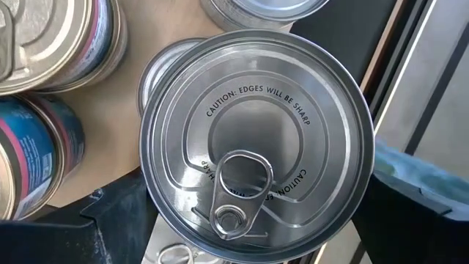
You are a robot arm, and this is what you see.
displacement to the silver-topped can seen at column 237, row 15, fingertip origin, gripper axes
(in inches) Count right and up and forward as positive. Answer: [-0.3, +2.9, +2.8]
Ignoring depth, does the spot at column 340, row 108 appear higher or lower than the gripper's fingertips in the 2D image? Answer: higher
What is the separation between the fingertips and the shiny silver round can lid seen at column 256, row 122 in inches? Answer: 1.2
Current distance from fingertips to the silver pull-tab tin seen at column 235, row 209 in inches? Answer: 1.2
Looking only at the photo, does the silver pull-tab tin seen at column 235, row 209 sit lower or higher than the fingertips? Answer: lower
